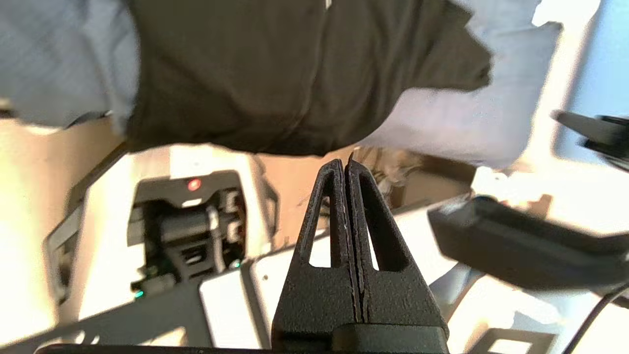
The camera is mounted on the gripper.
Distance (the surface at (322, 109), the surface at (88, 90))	0.366 metres.
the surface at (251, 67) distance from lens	0.468 metres.
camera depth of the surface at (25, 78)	0.335 metres.
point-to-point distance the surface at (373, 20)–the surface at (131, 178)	0.595 metres.
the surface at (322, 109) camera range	0.604 metres.
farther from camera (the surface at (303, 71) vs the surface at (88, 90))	The surface at (303, 71).
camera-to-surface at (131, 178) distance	0.688 metres.
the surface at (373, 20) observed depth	0.604 metres.
